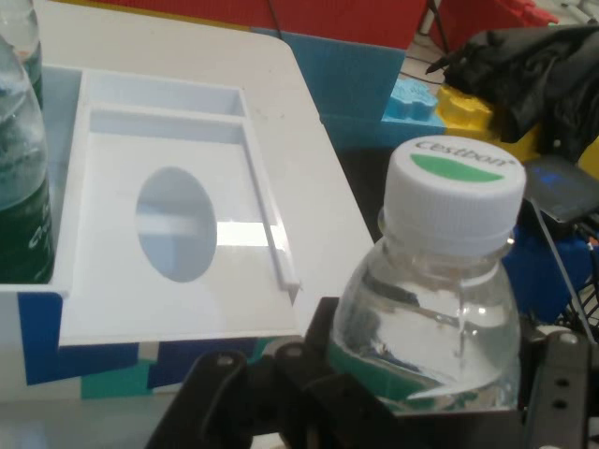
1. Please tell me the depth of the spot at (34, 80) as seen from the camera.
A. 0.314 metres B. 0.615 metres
A
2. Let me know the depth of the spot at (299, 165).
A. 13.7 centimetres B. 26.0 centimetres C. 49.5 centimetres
C
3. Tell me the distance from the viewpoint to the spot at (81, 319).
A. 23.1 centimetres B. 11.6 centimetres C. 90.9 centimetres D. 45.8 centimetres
A
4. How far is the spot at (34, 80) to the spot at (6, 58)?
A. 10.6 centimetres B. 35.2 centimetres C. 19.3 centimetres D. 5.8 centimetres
A
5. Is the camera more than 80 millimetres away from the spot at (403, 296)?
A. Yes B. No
A
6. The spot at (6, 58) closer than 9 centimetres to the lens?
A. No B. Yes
A
